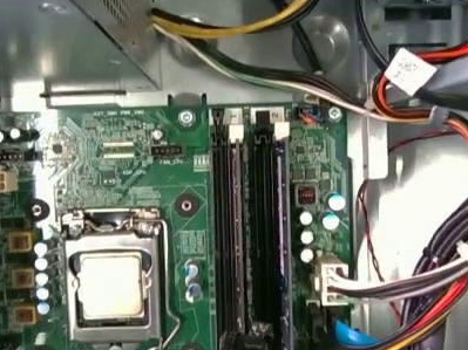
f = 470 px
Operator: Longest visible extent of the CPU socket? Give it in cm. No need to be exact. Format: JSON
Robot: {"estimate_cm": 7}
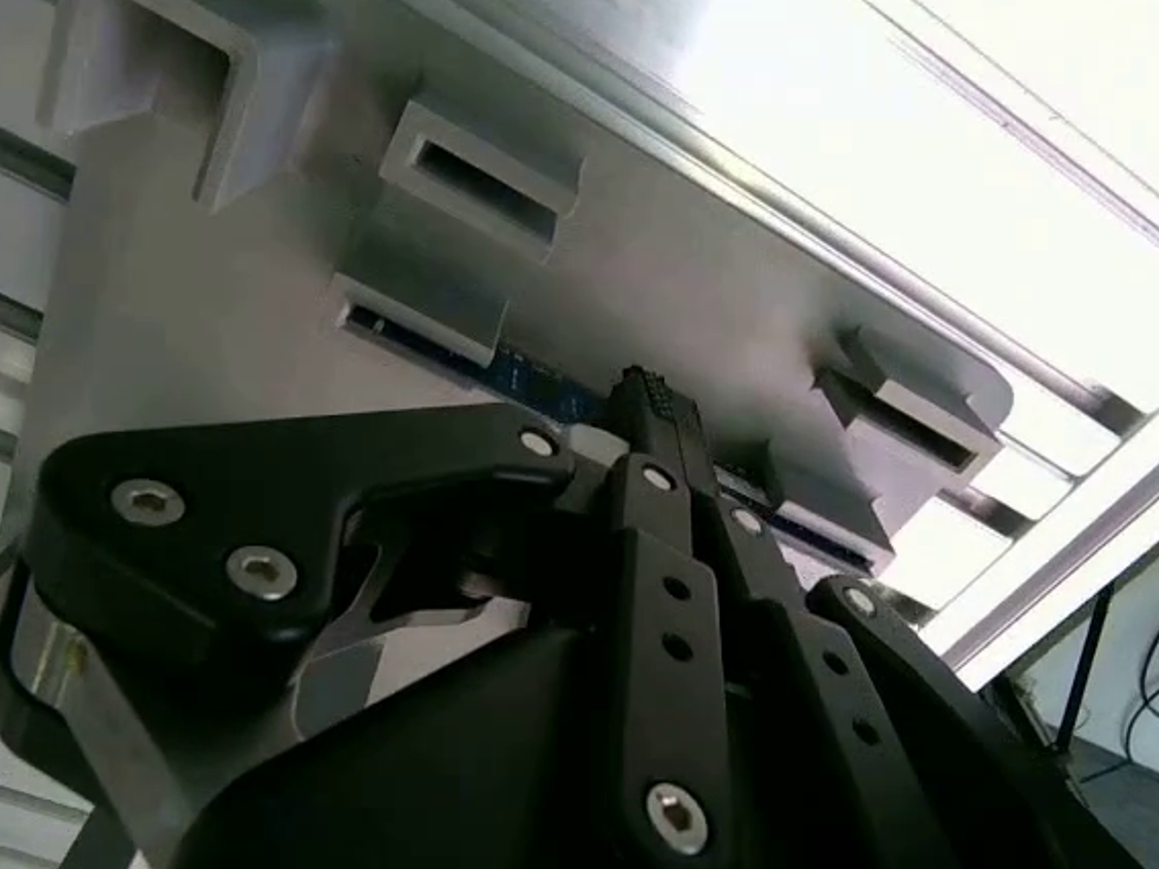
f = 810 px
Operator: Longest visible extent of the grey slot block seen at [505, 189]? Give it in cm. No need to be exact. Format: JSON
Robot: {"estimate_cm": 3}
